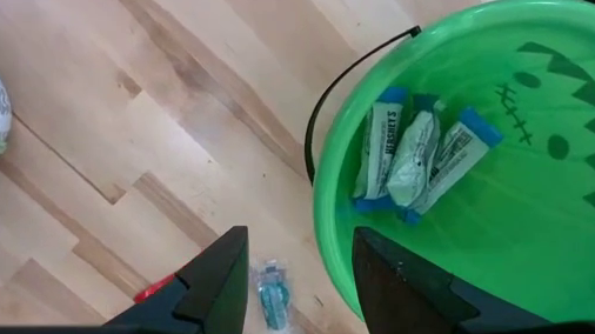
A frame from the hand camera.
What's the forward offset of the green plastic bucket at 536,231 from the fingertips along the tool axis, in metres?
Roughly 0.111 m.
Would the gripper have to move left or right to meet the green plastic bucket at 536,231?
Looks like right.
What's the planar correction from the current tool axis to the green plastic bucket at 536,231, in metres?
Move the gripper 0.149 m to the right and 0.052 m down.
